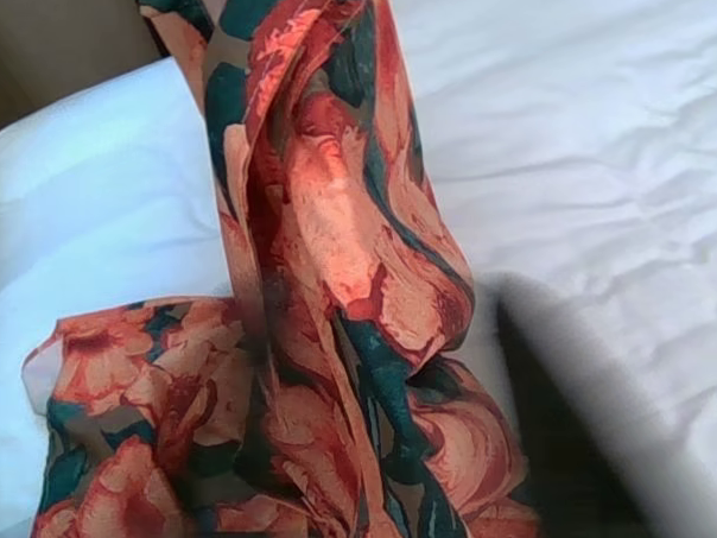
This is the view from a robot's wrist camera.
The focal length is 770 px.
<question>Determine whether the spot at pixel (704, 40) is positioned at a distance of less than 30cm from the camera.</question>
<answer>No.</answer>
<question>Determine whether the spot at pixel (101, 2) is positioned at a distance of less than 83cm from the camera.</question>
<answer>No.</answer>
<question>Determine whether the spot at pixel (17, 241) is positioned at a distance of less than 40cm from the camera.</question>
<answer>No.</answer>
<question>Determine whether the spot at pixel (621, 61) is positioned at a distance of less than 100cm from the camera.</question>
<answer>Yes.</answer>
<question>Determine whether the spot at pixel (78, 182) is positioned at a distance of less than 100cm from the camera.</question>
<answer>Yes.</answer>
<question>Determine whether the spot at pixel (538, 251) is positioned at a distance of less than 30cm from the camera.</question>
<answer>No.</answer>
